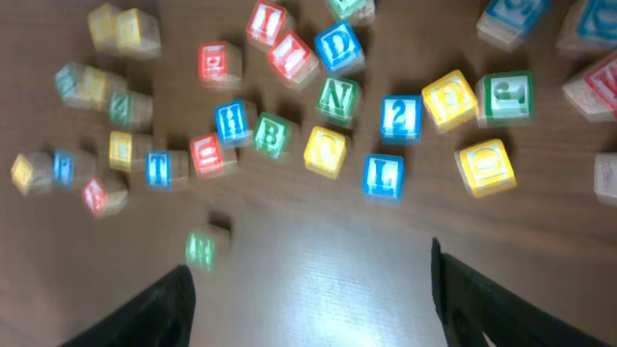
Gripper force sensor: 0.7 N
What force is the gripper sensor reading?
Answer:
0.7 N
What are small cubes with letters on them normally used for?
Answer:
Spelling words or playing games
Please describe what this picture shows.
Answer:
Many small cubes with red, blue, green and yellow faces marked with letters or symbols are scattered on a dark brown surface, with two dark gripper fingers at the bottom of the view.
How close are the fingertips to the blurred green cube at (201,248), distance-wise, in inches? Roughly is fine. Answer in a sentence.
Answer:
The distance from the fingertips to the blurred green cube at (201,248) is 10 in.
